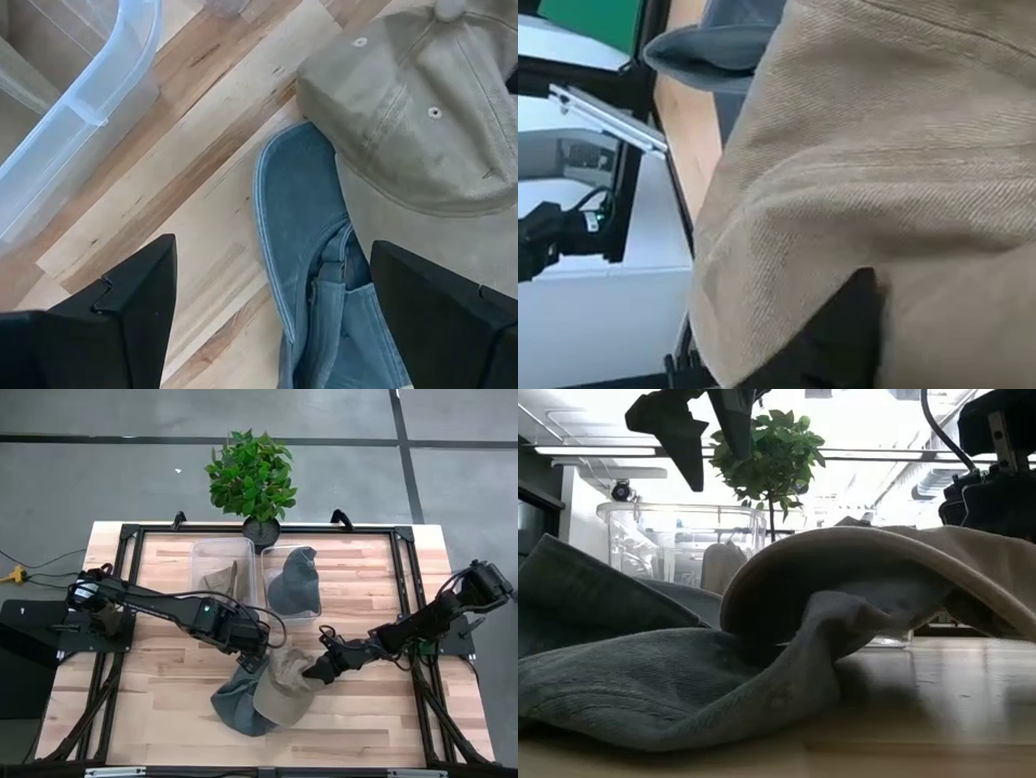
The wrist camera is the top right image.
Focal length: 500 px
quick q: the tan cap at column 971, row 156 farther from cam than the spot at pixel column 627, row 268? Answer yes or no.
No

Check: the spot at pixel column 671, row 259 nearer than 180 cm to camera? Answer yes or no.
No

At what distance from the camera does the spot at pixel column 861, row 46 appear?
0.111 m

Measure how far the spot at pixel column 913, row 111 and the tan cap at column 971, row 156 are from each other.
0.018 m

